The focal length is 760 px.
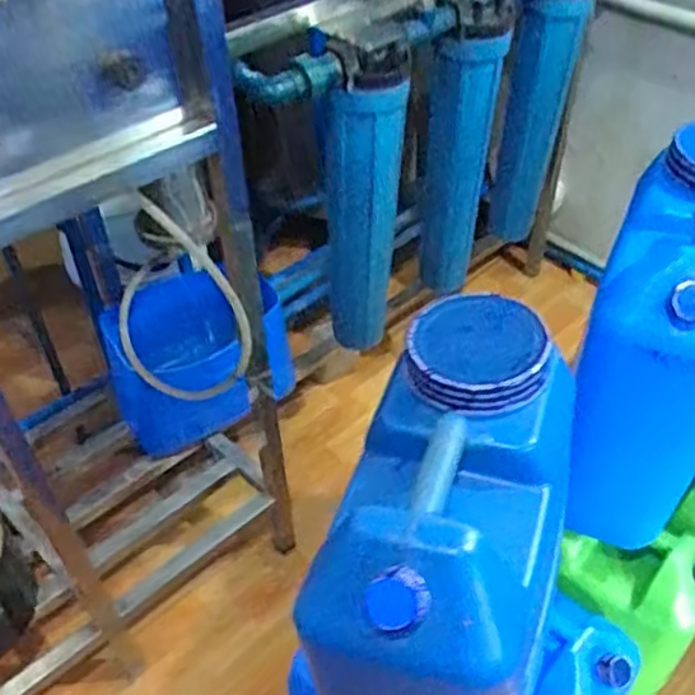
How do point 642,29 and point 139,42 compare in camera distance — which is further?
point 642,29

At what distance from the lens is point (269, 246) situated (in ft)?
7.710

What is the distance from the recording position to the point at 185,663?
53.67 inches

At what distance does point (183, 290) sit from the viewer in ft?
4.904

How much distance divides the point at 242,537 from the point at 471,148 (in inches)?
36.62

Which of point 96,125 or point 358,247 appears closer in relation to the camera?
point 96,125

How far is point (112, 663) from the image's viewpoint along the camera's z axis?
4.470 feet

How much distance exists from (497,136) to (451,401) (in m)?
1.290

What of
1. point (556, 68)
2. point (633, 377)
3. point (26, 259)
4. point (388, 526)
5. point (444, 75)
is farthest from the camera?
point (26, 259)

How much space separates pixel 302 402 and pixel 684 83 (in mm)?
1153

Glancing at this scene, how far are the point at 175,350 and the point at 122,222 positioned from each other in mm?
373

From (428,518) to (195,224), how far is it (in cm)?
94.3

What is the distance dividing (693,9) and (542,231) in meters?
0.727

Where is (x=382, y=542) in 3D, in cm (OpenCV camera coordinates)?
(2.4, 13.5, 51.4)

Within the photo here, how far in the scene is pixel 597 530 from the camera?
3.049ft

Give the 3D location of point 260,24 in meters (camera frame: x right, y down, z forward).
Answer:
(-0.121, -0.451, 1.154)

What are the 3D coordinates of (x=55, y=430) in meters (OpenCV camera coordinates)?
(-0.618, 0.181, 1.634)

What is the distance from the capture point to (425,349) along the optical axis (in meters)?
0.657

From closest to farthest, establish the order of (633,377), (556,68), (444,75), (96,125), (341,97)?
1. (633,377)
2. (96,125)
3. (341,97)
4. (444,75)
5. (556,68)

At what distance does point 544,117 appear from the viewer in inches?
66.50

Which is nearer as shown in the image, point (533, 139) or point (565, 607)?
point (565, 607)

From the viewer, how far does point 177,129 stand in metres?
0.907

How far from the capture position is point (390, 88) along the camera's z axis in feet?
3.854
